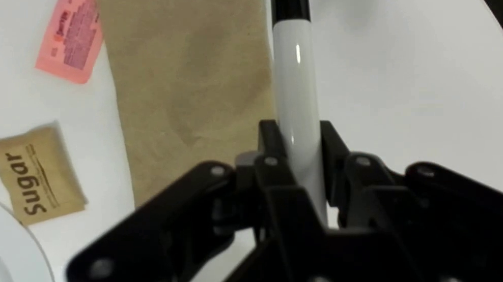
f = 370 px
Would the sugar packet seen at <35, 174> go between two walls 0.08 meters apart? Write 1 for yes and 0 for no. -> 1
